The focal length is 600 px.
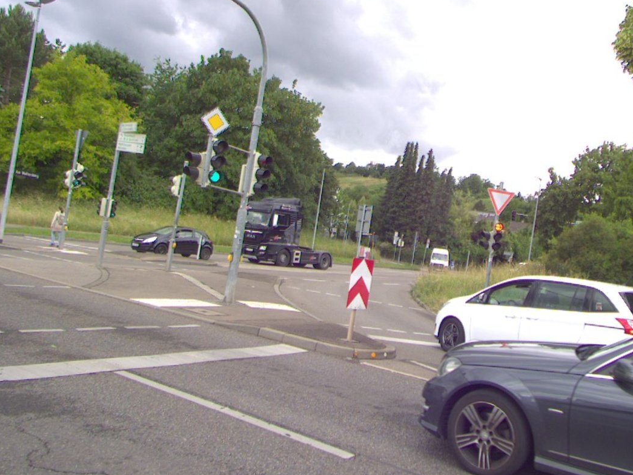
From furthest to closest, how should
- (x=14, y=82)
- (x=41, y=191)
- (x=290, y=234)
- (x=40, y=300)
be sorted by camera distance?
(x=14, y=82) → (x=41, y=191) → (x=290, y=234) → (x=40, y=300)

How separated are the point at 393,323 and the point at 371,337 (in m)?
4.41

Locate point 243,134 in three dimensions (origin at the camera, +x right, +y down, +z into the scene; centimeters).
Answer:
(-665, -922, 5747)

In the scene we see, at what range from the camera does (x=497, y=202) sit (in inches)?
682

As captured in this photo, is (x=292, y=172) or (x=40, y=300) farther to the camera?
(x=292, y=172)

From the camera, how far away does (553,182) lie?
42.8 m

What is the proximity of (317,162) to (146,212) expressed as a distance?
1175 inches

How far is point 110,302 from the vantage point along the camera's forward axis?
11.2 metres

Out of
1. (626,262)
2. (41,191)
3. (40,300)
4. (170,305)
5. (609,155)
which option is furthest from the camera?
(41,191)

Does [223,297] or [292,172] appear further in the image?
[292,172]

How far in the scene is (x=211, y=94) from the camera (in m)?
58.7

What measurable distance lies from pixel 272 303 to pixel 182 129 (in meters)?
46.5

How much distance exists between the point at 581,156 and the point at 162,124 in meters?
41.8

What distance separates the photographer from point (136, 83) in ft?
221

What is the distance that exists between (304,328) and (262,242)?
23657 millimetres

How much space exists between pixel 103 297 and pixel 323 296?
835 cm

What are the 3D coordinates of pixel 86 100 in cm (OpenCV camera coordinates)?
(-1825, -1065, 5160)

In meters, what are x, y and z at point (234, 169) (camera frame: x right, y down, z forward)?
(-7.30, -6.03, 56.73)

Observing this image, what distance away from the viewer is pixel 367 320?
14.3m

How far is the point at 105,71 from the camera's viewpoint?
6170cm

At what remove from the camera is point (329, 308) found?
15.4 meters

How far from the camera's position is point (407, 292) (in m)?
25.6

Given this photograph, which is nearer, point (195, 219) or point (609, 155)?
point (609, 155)
